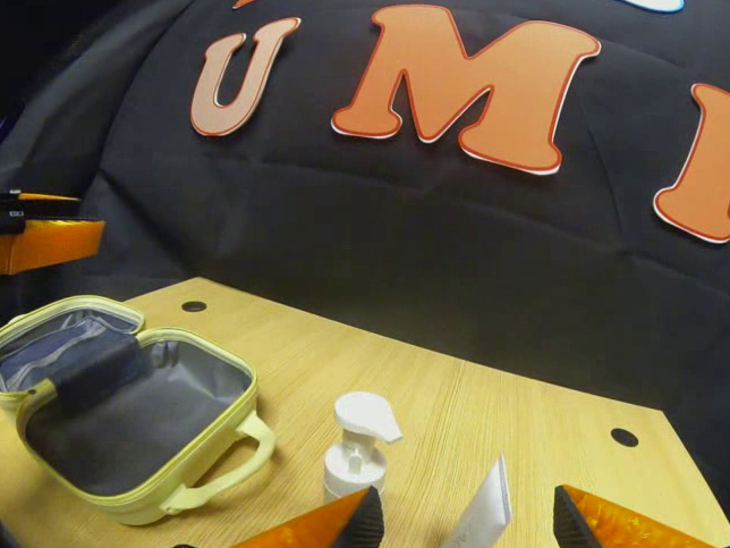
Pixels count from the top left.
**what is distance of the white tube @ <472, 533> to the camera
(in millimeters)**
149 millimeters

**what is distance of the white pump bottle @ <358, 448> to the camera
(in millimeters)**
184 millimeters

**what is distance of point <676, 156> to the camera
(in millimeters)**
349 millimeters

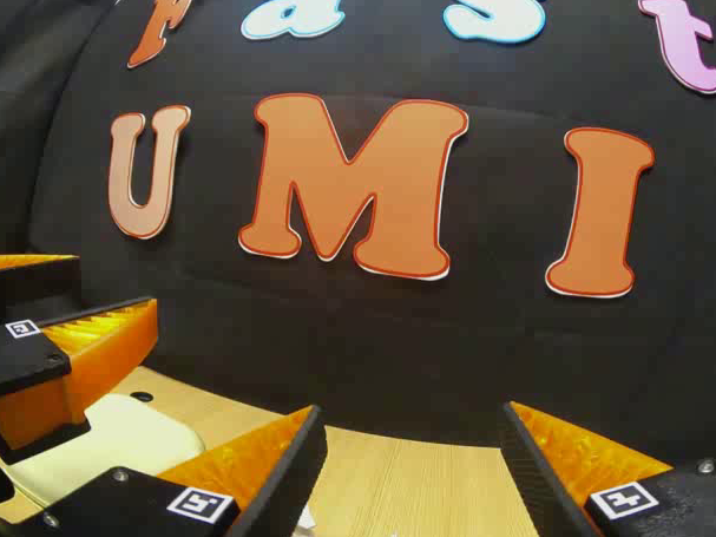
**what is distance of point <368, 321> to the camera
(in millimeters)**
598 millimeters

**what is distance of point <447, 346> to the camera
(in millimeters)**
569 millimeters

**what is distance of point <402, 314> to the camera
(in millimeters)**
578 millimeters

